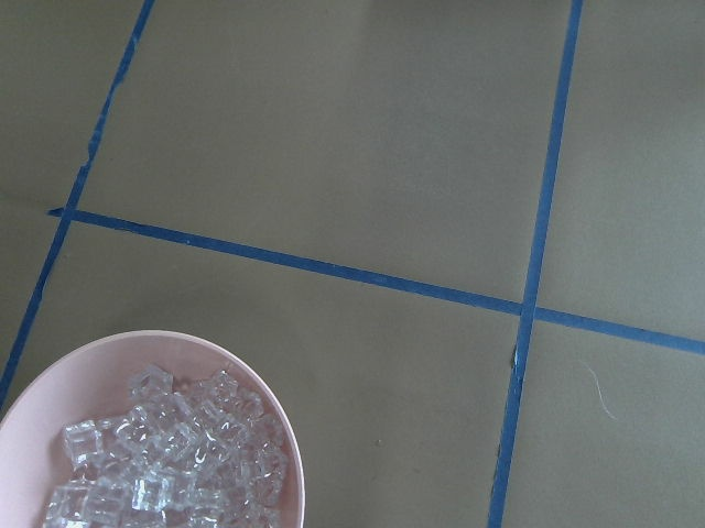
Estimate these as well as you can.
between the ice at pixel (166,474) and pixel (413,196) which is further from camera My answer is pixel (413,196).
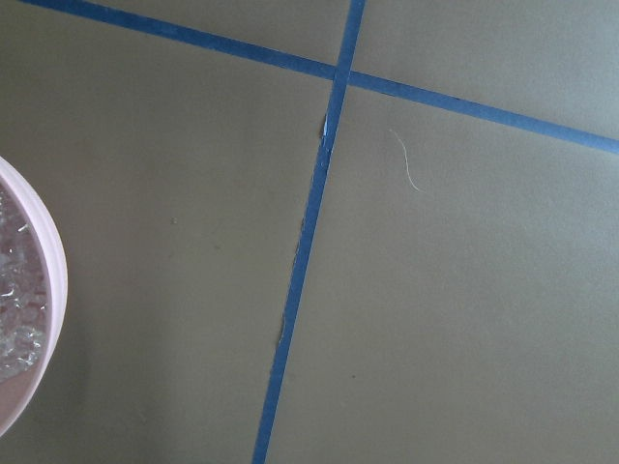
between the bowl at pixel (49,289) and pixel (299,426) which is further from camera My answer is pixel (299,426).
